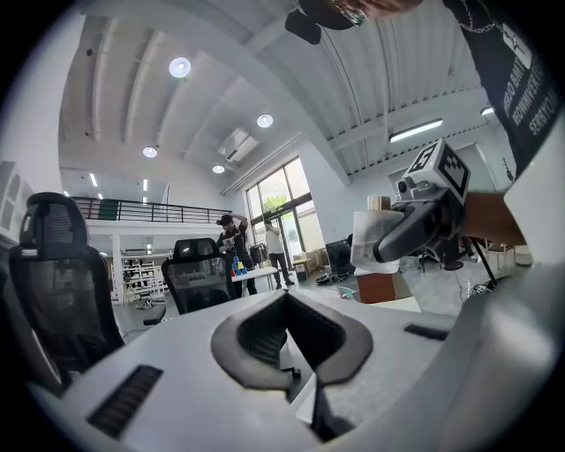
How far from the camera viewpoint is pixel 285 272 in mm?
3532

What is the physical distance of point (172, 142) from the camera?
4242 mm

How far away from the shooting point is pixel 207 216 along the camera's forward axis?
6066mm

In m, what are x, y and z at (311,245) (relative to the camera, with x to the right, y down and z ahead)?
(1.049, 0.807, 4.870)

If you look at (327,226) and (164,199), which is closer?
(327,226)

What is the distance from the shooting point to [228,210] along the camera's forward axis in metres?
7.16

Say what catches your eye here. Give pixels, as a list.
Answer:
- bottle [372, 241]

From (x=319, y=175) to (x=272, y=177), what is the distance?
8.122 feet

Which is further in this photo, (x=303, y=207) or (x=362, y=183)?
(x=303, y=207)

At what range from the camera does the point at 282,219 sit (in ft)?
18.38

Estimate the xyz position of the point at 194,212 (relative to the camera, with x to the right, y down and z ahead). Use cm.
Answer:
(-417.8, -56.6, 563.3)

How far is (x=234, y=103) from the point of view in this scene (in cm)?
336.9

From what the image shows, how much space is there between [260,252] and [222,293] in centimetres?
471.7

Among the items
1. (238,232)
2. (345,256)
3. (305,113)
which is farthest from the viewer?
(345,256)

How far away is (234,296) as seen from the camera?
95.9 centimetres

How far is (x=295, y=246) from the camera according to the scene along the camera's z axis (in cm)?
524.1

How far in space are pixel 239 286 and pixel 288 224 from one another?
3.90 m

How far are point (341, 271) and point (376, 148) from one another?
3.16m
